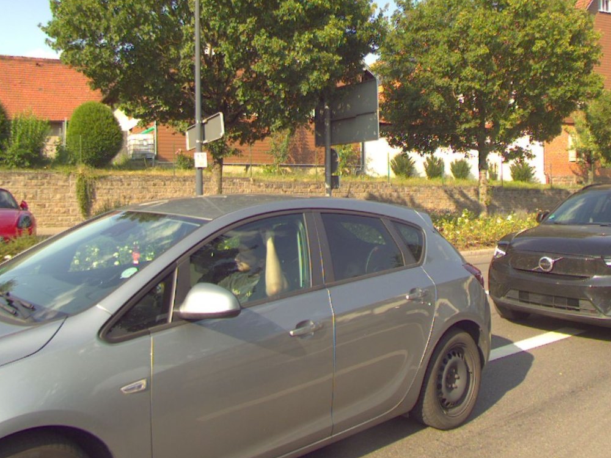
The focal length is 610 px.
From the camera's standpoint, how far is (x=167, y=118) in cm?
1528

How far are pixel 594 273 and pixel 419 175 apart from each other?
83.7ft

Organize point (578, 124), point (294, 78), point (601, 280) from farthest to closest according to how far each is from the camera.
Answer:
point (578, 124)
point (294, 78)
point (601, 280)

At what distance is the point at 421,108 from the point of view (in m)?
18.1

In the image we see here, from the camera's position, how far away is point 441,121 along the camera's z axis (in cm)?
1807

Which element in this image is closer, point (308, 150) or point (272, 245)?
point (272, 245)

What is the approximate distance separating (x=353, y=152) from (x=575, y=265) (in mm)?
22404

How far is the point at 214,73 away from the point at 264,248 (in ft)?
35.8

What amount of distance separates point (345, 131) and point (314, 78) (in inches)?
132

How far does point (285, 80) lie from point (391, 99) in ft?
21.6

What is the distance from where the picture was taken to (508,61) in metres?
17.9

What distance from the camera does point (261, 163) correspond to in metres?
27.4

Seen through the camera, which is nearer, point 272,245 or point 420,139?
point 272,245

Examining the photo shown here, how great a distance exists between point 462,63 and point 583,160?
2102 centimetres

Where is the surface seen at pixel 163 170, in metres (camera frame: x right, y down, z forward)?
(-5.65, -2.23, 23.75)

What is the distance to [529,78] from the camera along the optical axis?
18.1 m

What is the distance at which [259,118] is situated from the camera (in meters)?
14.5

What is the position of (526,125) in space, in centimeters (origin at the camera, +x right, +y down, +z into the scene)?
(726, -330, 2011)

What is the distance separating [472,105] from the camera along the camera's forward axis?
18126mm

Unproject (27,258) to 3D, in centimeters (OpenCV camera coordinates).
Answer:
(-158, 16, 340)

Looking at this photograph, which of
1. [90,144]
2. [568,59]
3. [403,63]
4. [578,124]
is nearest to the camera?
[568,59]

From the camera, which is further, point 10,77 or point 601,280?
point 10,77

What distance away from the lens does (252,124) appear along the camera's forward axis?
14.6 metres
